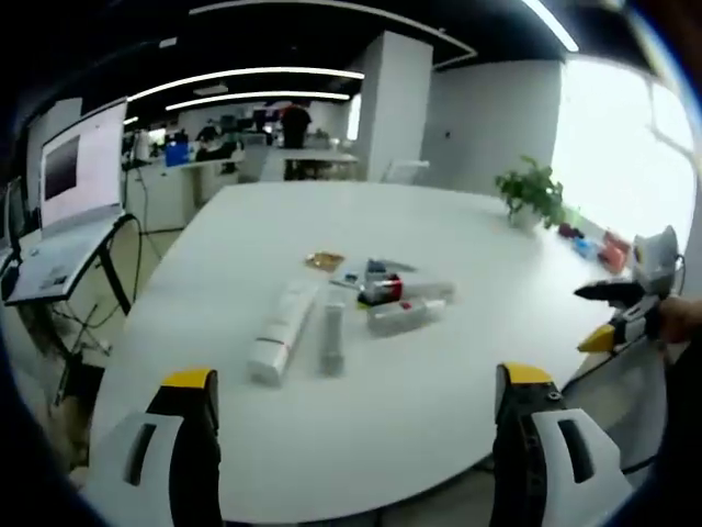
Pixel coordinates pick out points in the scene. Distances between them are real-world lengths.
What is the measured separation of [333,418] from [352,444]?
0.035 metres

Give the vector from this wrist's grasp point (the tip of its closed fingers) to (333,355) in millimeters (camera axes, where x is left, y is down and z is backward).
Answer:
(23, 51, -121)

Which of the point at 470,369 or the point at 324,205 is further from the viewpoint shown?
the point at 324,205

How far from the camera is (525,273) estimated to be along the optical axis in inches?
20.26

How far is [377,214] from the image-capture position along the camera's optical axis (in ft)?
2.444

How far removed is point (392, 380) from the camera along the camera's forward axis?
0.251m

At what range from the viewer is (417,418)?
8.15 inches

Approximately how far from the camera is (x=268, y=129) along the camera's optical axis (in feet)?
13.399

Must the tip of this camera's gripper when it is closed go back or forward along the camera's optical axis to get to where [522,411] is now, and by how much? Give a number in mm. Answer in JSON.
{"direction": "back", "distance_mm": 66}

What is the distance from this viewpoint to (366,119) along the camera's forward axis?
264.3cm

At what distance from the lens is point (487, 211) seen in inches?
41.17

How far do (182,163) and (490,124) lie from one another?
3712 mm

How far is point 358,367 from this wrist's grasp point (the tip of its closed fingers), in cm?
15.9

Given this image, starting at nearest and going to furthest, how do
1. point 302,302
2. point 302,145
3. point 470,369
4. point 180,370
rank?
1. point 180,370
2. point 470,369
3. point 302,302
4. point 302,145

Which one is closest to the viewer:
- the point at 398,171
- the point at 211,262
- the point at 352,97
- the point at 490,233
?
the point at 211,262

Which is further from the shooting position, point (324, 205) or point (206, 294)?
point (324, 205)

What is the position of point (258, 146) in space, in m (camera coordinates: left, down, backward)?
(0.920, -1.087, -1.854)

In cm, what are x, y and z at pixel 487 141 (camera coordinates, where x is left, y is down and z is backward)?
(-170.9, -159.6, -241.5)

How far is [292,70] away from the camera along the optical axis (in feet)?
11.976

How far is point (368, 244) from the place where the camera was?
55.3cm

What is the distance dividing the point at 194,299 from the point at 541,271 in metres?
0.851

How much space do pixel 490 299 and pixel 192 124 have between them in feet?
20.983

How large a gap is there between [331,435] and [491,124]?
3377 millimetres

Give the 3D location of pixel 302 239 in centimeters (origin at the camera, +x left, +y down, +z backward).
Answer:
(12.8, -5.5, -53.7)

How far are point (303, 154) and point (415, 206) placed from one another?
225.2cm

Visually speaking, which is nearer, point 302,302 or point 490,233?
point 302,302

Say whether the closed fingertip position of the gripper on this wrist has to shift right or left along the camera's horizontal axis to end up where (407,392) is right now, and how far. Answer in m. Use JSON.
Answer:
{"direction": "right", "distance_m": 0.061}
